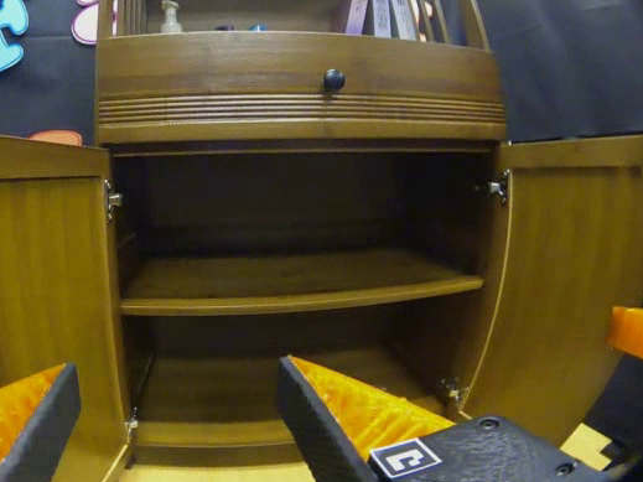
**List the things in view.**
wooden cabinet, open doors, shelves, drawer with dark knob, hinges, books or cases, small bottle, gripper fingers

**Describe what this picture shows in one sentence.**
A robot gripper with orange-padded fingers is in front of a brown wooden cabinet whose two doors stand open, revealing empty shelves.

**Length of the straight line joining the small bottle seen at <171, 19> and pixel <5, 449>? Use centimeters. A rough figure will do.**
78 centimetres

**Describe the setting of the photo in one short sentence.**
The scene is indoors, with a cabinet standing against a dark backdrop on a pale yellowish floor.

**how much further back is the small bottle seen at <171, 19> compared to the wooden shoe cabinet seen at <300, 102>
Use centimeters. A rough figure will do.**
18 centimetres

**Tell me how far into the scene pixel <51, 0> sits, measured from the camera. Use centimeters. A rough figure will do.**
59 centimetres

